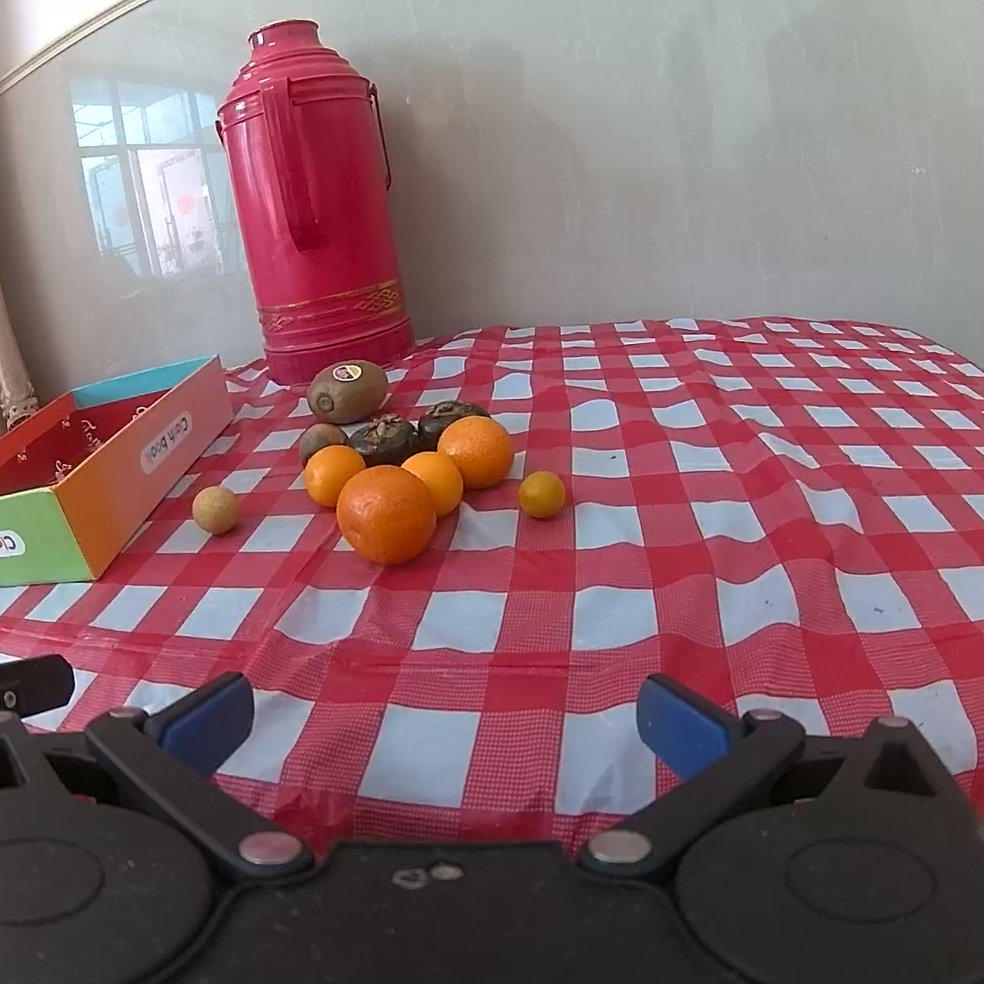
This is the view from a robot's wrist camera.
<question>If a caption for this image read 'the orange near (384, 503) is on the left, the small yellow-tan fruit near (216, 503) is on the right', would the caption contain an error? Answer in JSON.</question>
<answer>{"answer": "yes"}</answer>
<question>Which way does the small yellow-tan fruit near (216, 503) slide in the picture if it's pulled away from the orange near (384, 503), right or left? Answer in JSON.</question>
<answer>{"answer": "left"}</answer>
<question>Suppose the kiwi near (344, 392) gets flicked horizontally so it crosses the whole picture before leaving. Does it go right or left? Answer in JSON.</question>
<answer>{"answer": "right"}</answer>
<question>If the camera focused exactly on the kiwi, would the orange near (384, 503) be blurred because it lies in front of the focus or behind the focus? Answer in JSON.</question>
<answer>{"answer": "in front of the focus"}</answer>
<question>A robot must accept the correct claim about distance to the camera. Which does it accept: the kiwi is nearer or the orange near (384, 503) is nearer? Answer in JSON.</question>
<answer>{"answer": "the orange is nearer"}</answer>
